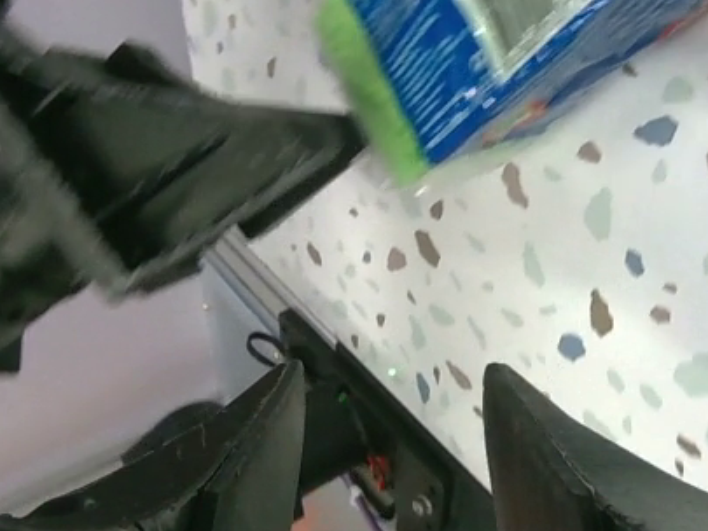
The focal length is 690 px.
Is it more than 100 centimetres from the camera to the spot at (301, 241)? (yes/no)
no
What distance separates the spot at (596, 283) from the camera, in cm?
about 26.1 centimetres
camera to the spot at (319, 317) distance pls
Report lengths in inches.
about 19.9 inches
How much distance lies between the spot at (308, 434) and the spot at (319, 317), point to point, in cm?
about 9.4 centimetres
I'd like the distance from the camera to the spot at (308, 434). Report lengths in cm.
about 44.3 centimetres
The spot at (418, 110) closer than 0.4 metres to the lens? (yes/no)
yes
